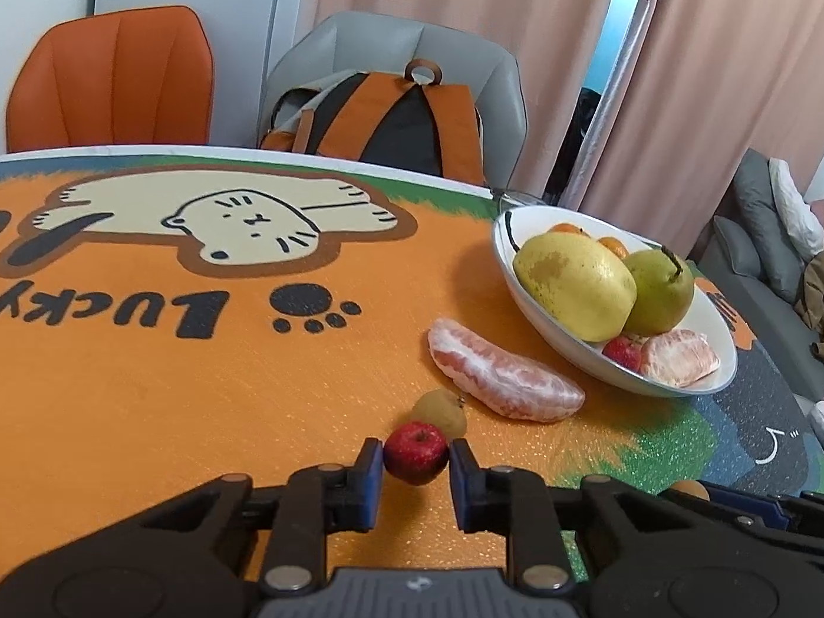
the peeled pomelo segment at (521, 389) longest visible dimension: 85 mm.
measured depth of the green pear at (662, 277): 244 mm.
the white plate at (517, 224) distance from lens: 317 mm.
